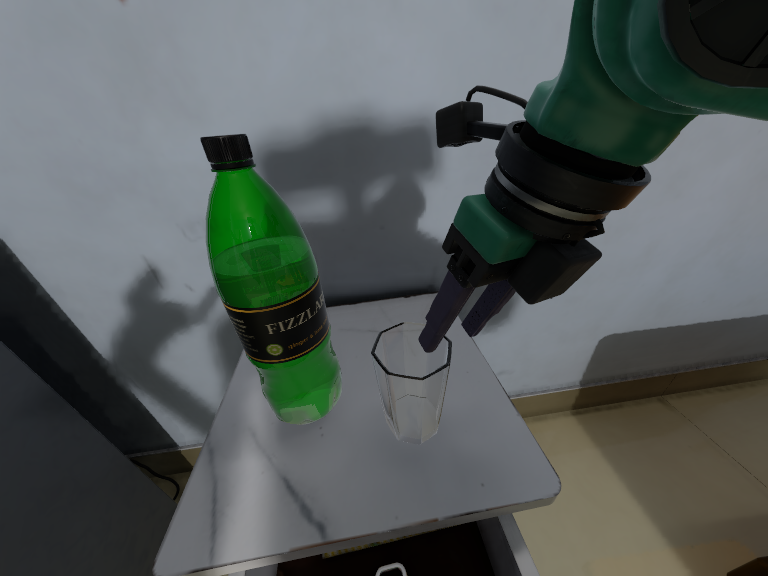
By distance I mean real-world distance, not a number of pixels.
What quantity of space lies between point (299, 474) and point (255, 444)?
0.224 feet

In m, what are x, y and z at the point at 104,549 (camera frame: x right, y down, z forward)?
(-0.494, 0.463, 0.479)

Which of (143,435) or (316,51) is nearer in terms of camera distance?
(316,51)

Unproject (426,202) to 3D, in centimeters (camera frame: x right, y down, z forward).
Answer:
(7.5, -15.0, 47.5)

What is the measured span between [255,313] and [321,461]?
18.0cm

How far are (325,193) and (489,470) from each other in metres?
0.43

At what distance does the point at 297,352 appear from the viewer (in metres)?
0.26

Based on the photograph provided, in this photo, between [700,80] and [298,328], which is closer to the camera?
[700,80]

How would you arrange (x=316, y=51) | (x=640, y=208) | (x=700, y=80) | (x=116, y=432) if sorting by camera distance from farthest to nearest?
(x=116, y=432), (x=640, y=208), (x=316, y=51), (x=700, y=80)

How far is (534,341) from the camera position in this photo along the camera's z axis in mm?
696

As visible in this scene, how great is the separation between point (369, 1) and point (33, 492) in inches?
32.21

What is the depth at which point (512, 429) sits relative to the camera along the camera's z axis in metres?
0.31

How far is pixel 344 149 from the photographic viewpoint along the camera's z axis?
417 millimetres

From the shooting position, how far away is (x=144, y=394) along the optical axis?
2.053ft

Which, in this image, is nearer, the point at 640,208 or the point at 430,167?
the point at 430,167

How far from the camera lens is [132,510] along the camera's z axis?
54.0 cm

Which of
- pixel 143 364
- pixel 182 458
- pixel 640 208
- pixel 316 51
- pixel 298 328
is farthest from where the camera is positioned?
pixel 182 458

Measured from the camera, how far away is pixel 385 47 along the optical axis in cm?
36.1

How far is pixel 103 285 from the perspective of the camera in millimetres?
481

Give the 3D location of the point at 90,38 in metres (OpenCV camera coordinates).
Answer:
(-0.351, -0.298, 0.324)

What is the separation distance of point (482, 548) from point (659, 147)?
48.1cm

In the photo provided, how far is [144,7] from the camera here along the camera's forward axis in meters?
0.32

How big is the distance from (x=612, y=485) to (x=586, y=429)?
0.15 meters
